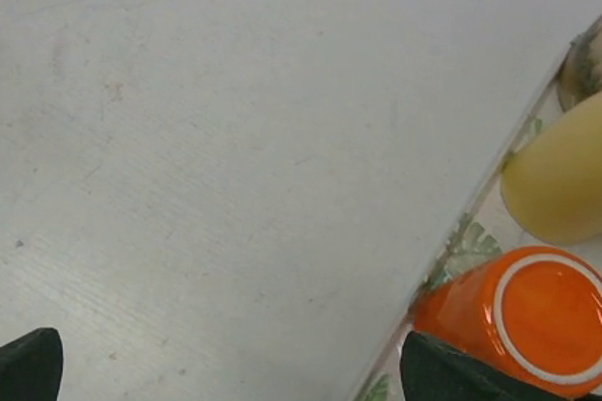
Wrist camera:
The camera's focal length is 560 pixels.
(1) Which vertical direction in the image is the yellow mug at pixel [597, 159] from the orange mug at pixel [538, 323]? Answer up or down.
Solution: Up.
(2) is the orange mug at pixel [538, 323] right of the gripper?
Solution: Yes.
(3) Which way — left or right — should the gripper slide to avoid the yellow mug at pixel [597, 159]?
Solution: Left.
